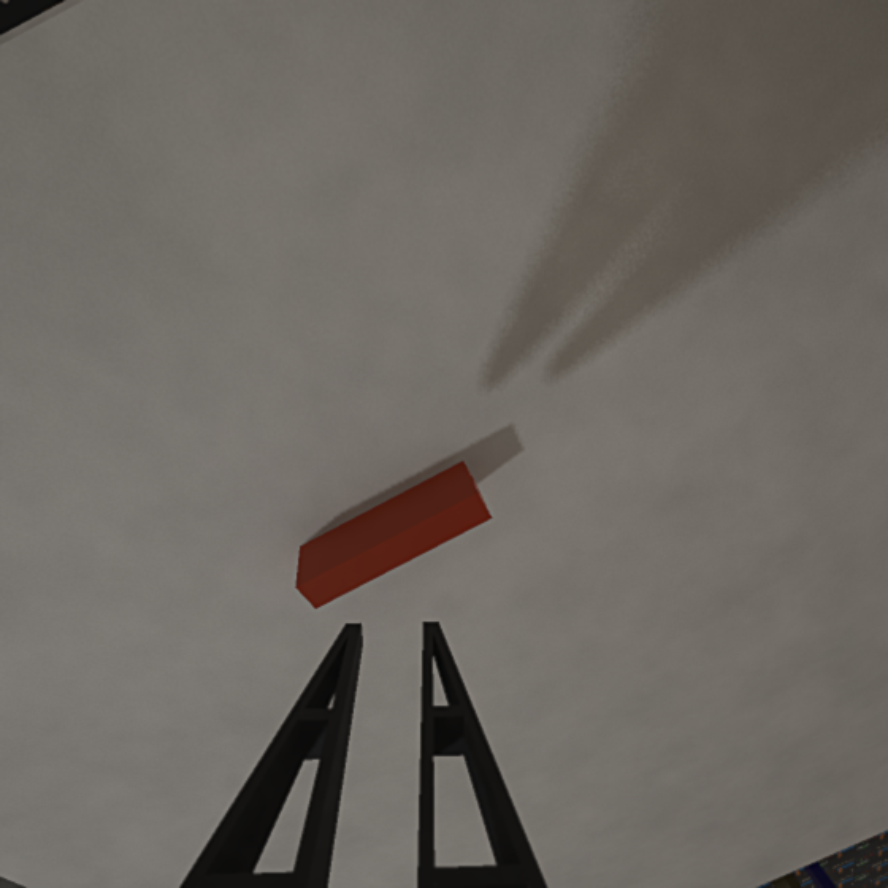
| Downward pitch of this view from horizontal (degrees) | 61 |
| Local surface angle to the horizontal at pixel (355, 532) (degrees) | 90 |
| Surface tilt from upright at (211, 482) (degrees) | 90 |
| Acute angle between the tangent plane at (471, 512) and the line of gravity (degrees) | 90 |
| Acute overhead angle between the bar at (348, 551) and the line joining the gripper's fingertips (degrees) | 26 |
